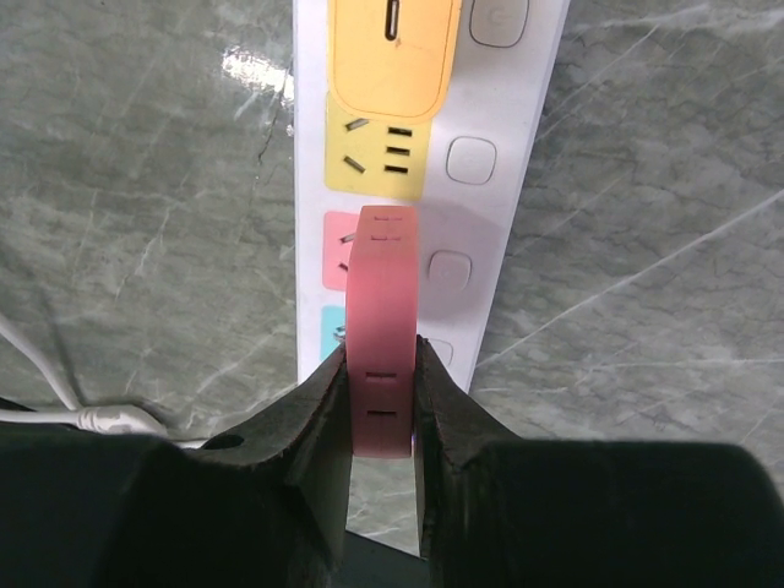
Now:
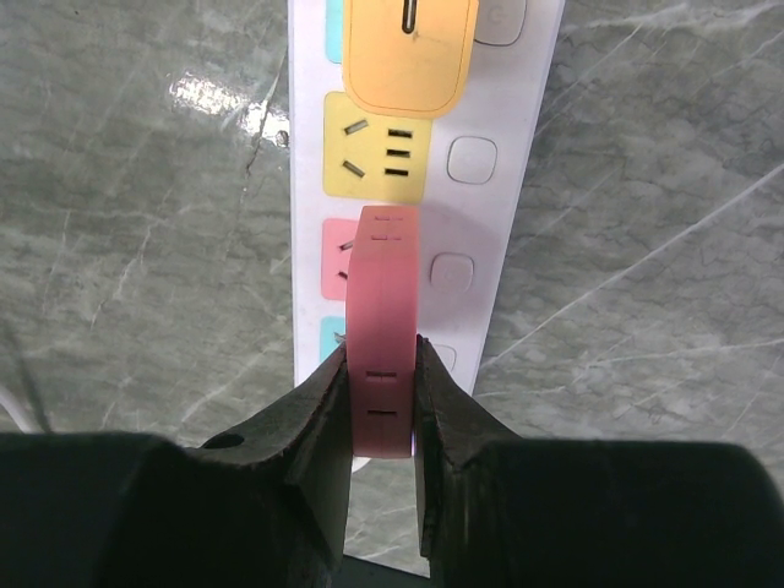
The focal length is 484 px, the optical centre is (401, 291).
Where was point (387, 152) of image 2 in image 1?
[387, 149]
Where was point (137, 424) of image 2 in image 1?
[157, 392]
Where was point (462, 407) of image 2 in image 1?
on the gripper
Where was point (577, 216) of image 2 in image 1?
[584, 219]
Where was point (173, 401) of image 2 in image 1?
[189, 373]
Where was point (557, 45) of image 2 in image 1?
[566, 46]
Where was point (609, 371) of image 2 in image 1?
[613, 376]
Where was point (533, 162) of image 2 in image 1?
[540, 163]
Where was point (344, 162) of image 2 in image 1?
[345, 157]
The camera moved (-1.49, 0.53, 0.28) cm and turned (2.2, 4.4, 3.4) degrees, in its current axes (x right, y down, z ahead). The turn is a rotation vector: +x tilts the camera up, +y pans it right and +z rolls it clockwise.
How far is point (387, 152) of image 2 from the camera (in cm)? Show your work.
In image 1: (387, 149)
Lens distortion: small
With the camera's turn undone = (387, 149) rotated by (-2.2, -4.4, -3.4) degrees = (342, 170)
Disparity in x = 342 - 387 = -45 px
Pixels from centre = 342 - 401 = -59 px
Depth = (focal length * move right - pixels from centre * move ahead) / disparity = (484 * (-1.49) - (-59) * 0.28) / (-45) = (-721.16 - (-16.52)) / (-45) = -704.64 / (-45) = 15.7 cm
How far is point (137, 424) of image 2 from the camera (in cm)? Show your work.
In image 1: (157, 392)
Lens distortion: small
With the camera's turn undone = (157, 392) rotated by (-2.2, -4.4, -3.4) degrees = (113, 433)
Disparity in x = 113 - 137 = -24 px
Pixels from centre = 113 - 401 = -288 px
Depth = (focal length * move right - pixels from centre * move ahead) / disparity = (484 * (-1.49) - (-288) * 0.28) / (-24) = (-721.16 - (-80.64)) / (-24) = -640.52 / (-24) = 26.7 cm
